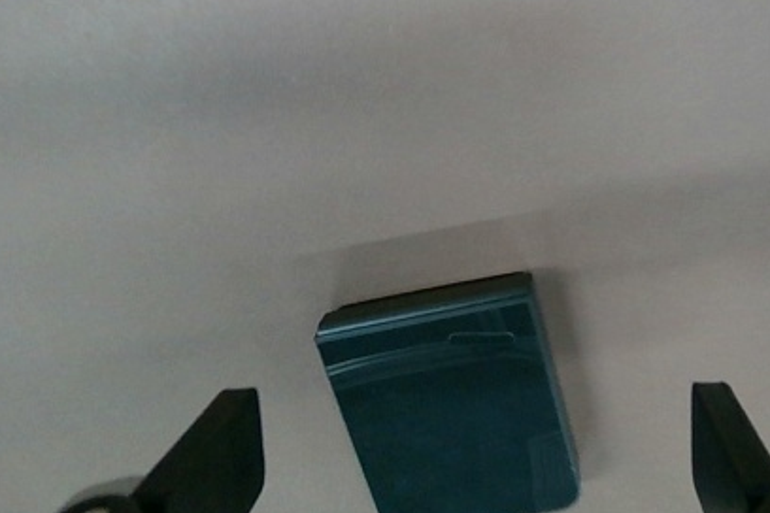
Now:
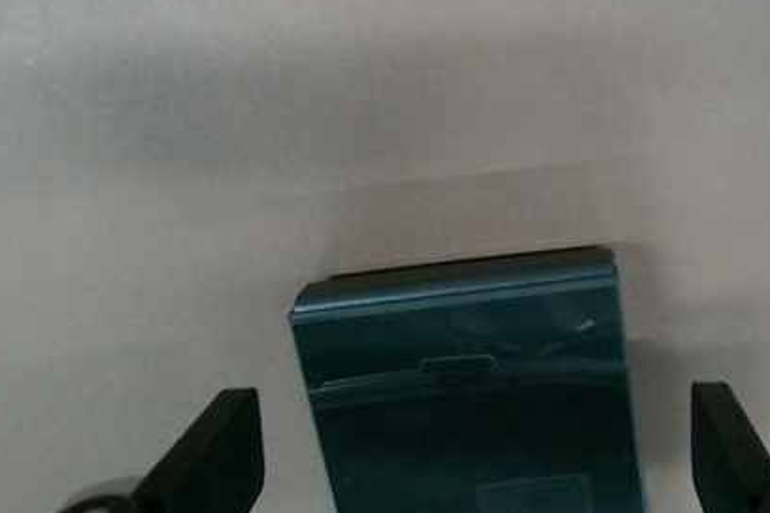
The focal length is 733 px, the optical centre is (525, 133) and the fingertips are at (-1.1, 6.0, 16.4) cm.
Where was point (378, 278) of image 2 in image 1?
[372, 306]
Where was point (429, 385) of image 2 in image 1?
[418, 364]
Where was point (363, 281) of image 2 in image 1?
[362, 310]
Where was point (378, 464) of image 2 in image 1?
[386, 431]
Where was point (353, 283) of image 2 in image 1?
[356, 311]
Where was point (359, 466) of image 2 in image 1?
[373, 433]
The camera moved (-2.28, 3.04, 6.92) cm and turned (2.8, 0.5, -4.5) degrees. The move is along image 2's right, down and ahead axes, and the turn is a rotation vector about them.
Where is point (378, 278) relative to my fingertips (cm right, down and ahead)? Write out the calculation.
In image 1: (372, 306)
Lens distortion: small
Corrected for the turn = (372, 306) rotated by (-2.8, -0.5, 4.5) degrees = (349, 332)
Shift in y = 332 - 278 = 54 px
Pixels from centre = 332 - 133 = 199 px
Depth = (focal length · move down - pixels from centre · move ahead) / shift = (733 · 3.04 - 199 · 6.92) / 54 = (2228.32 - 1377.08) / 54 = 851.24 / 54 = 15.8 cm
Right of the camera = (x - centre x) · depth / focal length = (378 - 525) · 15.8 / 733 = -3.2 cm
Down from the camera = (y - centre y) · depth / focal length = (278 - 133) · 15.8 / 733 = 3.1 cm
From the fingertips = (right, down, depth) - fingertips = (-3.2, 3.1, 15.8) - (-1.1, 6.0, 16.4) = (-2.1, -2.9, -0.6) cm
Between the fingers? no
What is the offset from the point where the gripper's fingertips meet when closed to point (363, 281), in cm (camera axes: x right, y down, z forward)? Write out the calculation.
In image 1: (362, 310)
Lens distortion: small
Corrected for the turn = (362, 310) rotated by (-2.8, -0.5, 4.5) degrees = (338, 335)
Shift in y = 335 - 281 = 54 px
Pixels from centre = 335 - 133 = 202 px
Depth = (focal length · move down - pixels from centre · move ahead) / shift = (733 · 3.04 - 202 · 6.92) / 54 = (2228.32 - 1397.84) / 54 = 830.48 / 54 = 15.4 cm
Right of the camera = (x - centre x) · depth / focal length = (363 - 525) · 15.4 / 733 = -3.4 cm
Down from the camera = (y - centre y) · depth / focal length = (281 - 133) · 15.4 / 733 = 3.1 cm
From the fingertips = (right, down, depth) - fingertips = (-3.4, 3.1, 15.4) - (-1.1, 6.0, 16.4) = (-2.3, -2.9, -1.0) cm
Between the fingers? no
